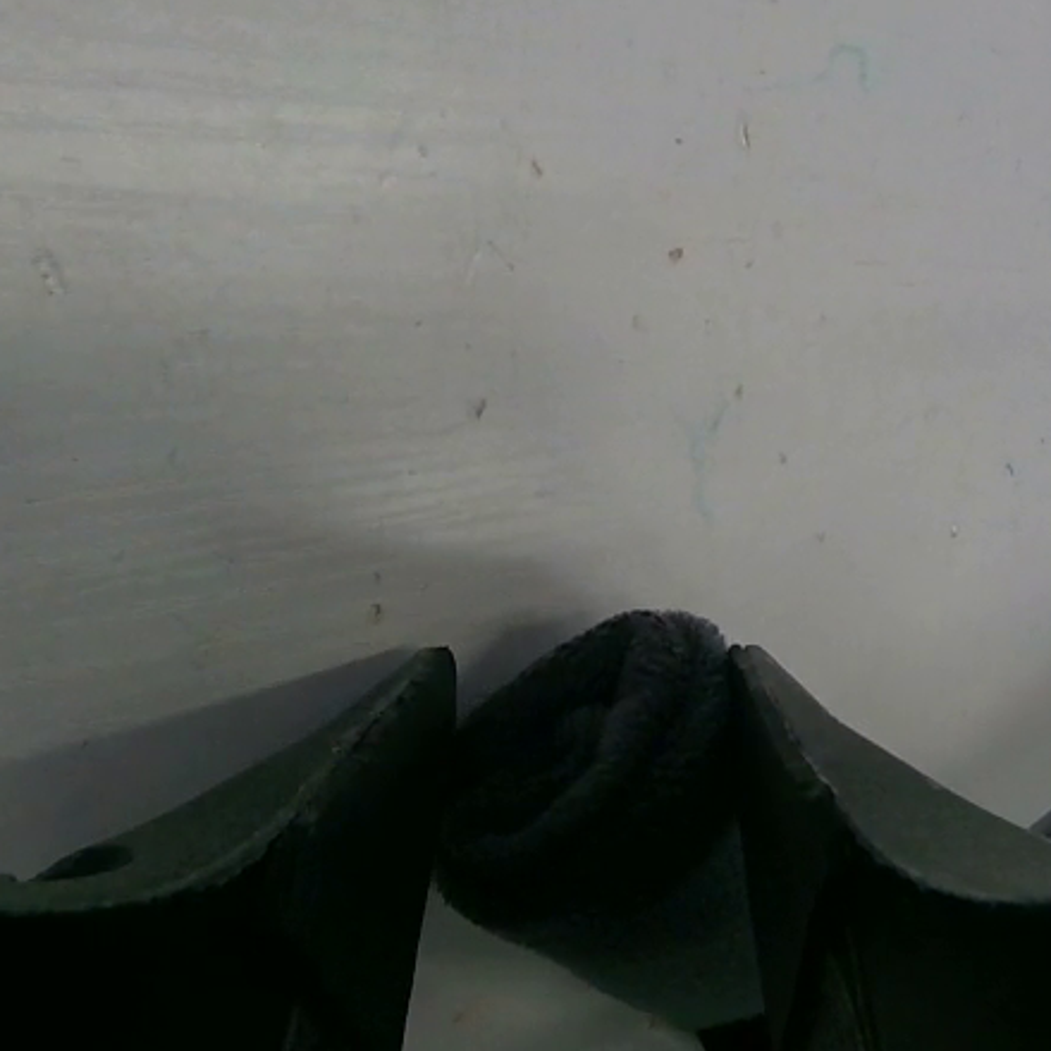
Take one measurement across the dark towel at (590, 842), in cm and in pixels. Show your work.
Actual span ≈ 5.4 cm
Opposite edges: (573, 641), (603, 988)
Span in the image = √((603 − 573)² + (988 − 641)²) = 348 px
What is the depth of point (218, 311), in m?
0.123
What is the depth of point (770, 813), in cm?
10.2
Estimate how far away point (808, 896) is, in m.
0.083
